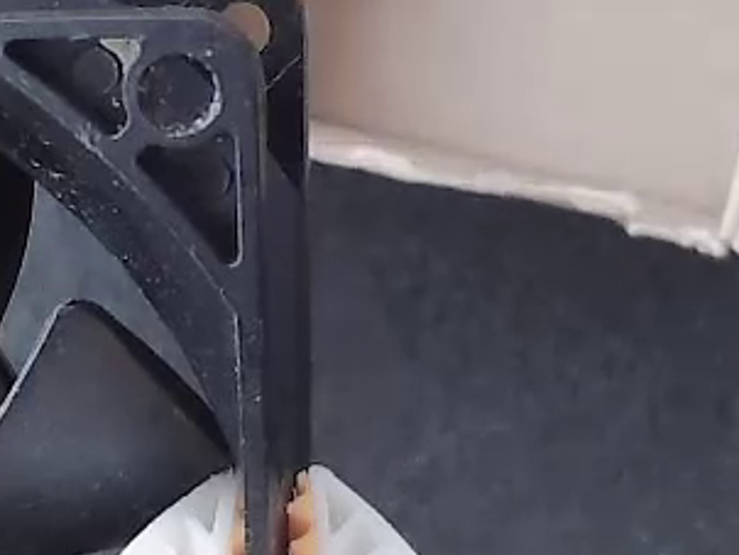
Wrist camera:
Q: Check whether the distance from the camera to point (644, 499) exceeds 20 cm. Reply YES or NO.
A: YES
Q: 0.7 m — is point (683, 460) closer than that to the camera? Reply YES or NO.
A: YES
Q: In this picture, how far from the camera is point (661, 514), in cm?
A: Maybe 33 cm.
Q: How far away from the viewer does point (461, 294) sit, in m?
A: Roughly 0.35 m from the viewpoint.
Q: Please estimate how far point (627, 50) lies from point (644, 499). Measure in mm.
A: About 114 mm, straight-line.
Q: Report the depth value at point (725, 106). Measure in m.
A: Estimated at 0.32 m.
